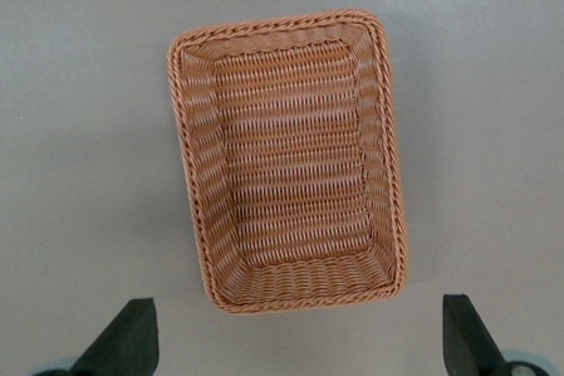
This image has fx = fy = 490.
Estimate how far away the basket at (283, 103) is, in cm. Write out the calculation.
True span ≈ 34.2 cm
Opposite edges: (273, 18), (307, 306)
Apparent span = sqrt((307 - 273)^2 + (306 - 18)^2) = 290 px
Distance from the camera = focal length * true span / apparent span = 490 * 34.2 / 290 = 57.8 cm
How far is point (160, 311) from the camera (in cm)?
65.5
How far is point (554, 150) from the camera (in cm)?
60.4
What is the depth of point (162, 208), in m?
0.632
